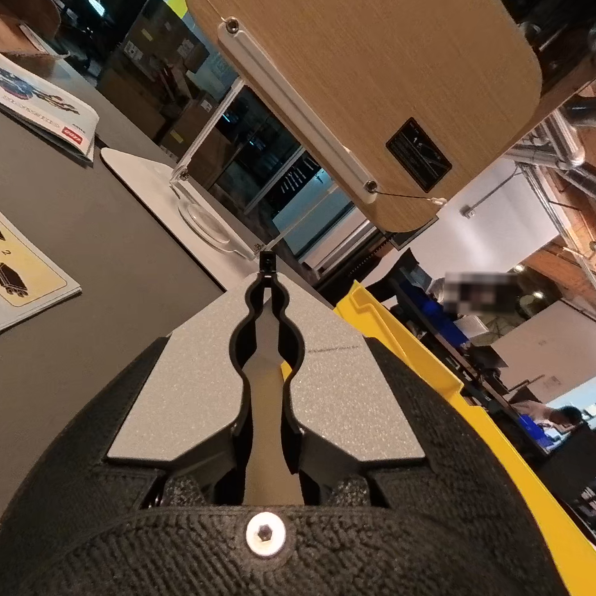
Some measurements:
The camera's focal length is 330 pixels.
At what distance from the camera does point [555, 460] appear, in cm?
approx. 168.9 centimeters
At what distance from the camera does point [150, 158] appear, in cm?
approx. 41.6 centimeters
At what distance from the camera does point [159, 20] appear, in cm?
approx. 309.6 centimeters
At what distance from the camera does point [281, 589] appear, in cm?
approx. 4.4 centimeters
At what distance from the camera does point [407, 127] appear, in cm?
approx. 35.9 centimeters
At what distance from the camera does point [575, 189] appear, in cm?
approx. 429.8 centimeters
